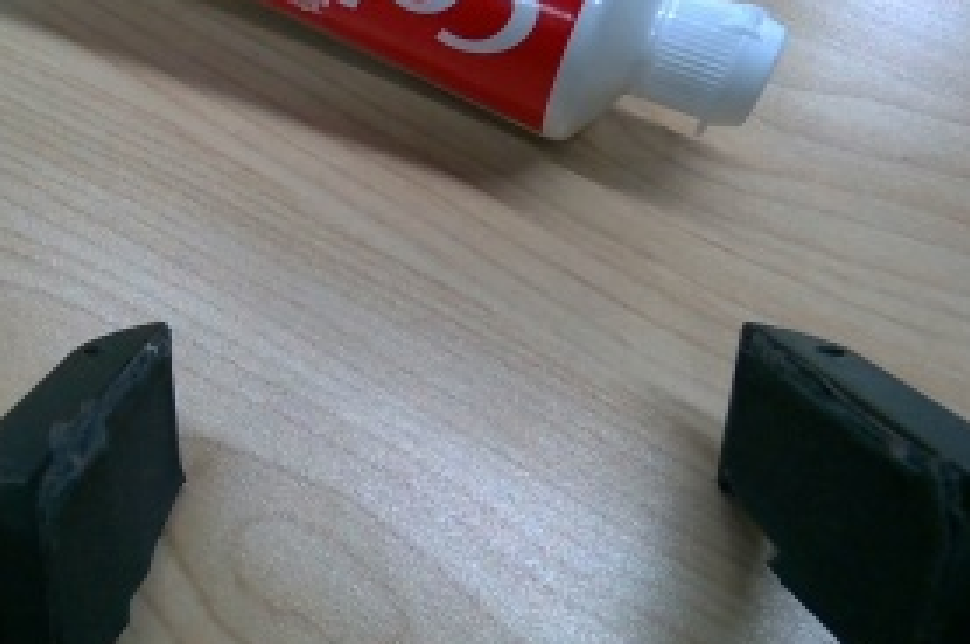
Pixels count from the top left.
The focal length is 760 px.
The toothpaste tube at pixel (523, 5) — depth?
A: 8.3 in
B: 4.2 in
B: 4.2 in
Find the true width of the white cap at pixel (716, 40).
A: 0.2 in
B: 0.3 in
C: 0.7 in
C: 0.7 in
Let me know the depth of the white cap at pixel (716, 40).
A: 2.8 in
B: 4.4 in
B: 4.4 in
